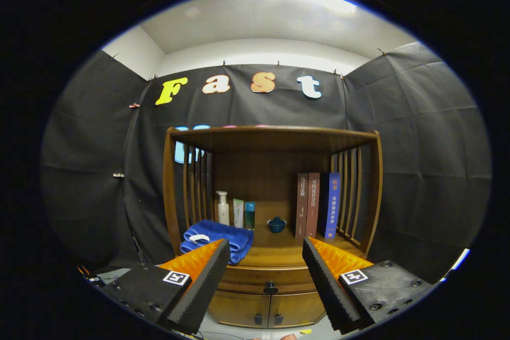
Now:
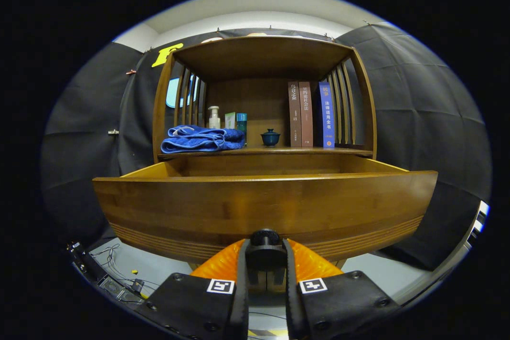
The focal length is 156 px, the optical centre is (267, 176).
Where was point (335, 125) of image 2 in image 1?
[339, 213]
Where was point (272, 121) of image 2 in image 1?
[279, 202]
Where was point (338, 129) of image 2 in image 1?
[341, 216]
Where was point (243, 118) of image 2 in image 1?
[251, 208]
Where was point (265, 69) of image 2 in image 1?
[274, 148]
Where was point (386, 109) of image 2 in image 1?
[391, 172]
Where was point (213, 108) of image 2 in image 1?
[222, 194]
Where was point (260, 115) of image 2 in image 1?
[266, 195]
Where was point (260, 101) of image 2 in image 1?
[268, 181]
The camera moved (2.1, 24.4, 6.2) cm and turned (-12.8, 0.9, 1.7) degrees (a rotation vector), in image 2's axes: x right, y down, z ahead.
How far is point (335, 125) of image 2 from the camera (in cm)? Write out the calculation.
In image 1: (339, 213)
Lens distortion: too large to triangulate
Depth ≈ 49.9 cm
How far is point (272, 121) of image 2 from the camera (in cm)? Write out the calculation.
In image 1: (279, 202)
Lens distortion: too large to triangulate
Depth ≈ 62.4 cm
